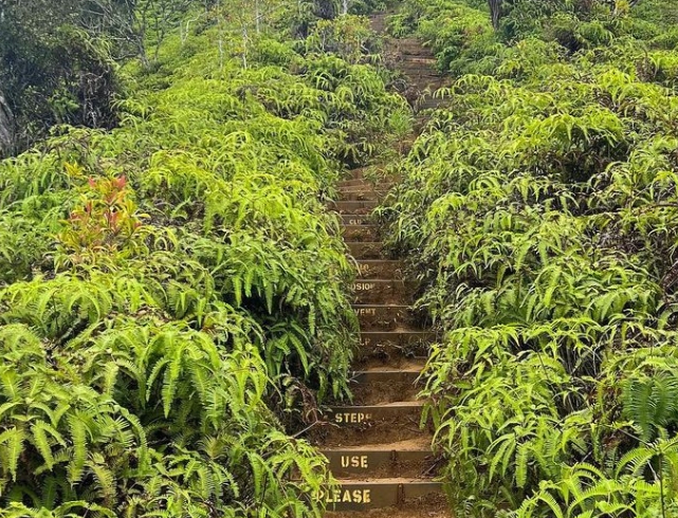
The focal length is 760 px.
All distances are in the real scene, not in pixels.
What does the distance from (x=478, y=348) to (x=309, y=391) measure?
118 centimetres

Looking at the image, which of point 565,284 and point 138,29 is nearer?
point 565,284

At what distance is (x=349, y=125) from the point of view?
452 inches

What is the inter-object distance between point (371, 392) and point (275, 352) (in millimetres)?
1018

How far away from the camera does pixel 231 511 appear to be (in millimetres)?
3395

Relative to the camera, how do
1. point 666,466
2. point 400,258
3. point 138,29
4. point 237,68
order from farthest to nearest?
point 138,29 → point 237,68 → point 400,258 → point 666,466

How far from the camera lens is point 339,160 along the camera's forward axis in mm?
10713

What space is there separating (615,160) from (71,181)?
4.82 metres

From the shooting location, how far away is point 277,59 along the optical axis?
14.7 m

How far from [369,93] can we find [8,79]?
599 centimetres

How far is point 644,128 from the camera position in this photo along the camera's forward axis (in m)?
6.94

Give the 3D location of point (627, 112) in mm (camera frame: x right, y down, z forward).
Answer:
(2832, -1435, 7340)

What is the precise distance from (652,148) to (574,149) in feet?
2.53

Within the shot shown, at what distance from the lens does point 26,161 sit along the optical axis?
720 cm

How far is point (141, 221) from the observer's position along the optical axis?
5.48 metres

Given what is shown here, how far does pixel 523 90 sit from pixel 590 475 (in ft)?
22.7

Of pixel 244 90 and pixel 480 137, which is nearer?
pixel 480 137

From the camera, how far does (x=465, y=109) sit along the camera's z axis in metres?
10.6

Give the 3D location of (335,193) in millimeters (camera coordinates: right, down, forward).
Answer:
(-34, -798, 9291)

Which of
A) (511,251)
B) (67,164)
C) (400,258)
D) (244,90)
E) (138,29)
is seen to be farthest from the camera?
(138,29)

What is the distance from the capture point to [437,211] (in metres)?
6.67

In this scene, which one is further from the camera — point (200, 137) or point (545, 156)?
point (200, 137)

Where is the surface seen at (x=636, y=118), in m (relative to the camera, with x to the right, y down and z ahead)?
(2.86, -1.35, 7.20)
